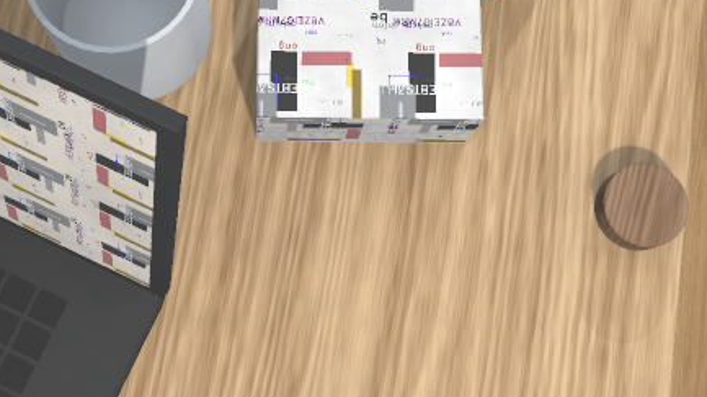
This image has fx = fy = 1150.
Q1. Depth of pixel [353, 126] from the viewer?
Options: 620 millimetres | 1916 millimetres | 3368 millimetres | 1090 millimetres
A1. 620 millimetres

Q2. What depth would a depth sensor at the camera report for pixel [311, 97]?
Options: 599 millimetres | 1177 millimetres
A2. 599 millimetres

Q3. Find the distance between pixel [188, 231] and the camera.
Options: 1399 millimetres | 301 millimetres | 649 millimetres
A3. 649 millimetres

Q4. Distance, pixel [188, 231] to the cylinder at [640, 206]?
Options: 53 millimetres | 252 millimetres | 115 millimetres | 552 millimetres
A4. 252 millimetres

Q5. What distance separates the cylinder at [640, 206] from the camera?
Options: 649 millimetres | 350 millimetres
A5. 649 millimetres

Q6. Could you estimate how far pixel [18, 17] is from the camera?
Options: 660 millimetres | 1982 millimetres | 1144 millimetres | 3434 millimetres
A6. 660 millimetres

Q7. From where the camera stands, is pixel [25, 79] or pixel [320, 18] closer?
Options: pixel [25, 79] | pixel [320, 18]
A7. pixel [25, 79]

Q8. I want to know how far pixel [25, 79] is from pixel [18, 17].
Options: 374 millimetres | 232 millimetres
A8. 232 millimetres

